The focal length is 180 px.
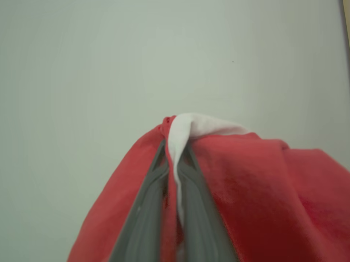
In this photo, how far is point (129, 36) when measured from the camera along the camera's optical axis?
0.429 metres

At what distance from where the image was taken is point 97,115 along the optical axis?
417 mm

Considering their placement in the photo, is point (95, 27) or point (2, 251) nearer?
point (2, 251)

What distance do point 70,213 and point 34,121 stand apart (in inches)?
8.42

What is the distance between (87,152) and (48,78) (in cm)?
18.4

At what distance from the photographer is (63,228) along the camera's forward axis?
0.352 meters

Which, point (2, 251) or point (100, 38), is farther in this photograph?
point (100, 38)

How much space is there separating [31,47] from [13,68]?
59 millimetres

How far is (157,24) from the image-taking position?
443 millimetres

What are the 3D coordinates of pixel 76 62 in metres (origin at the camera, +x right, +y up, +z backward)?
(-0.222, 0.156, -0.402)

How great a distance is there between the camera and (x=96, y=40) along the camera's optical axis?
1.351 ft

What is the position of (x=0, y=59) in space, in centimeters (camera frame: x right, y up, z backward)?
(-36.6, 15.2, -35.5)

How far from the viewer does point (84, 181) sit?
0.393 m

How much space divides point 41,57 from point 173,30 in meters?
0.311

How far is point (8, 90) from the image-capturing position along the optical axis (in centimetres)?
35.9

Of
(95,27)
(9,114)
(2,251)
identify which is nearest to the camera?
(2,251)

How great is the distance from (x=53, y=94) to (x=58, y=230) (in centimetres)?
29.1

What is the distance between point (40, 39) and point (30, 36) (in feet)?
0.064

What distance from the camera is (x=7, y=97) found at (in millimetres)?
358

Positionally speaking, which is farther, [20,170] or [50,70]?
[50,70]

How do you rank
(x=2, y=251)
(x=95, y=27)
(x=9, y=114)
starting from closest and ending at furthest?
(x=2, y=251), (x=9, y=114), (x=95, y=27)

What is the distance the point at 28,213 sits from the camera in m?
0.327

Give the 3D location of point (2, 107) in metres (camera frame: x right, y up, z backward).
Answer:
(-0.361, 0.050, -0.354)
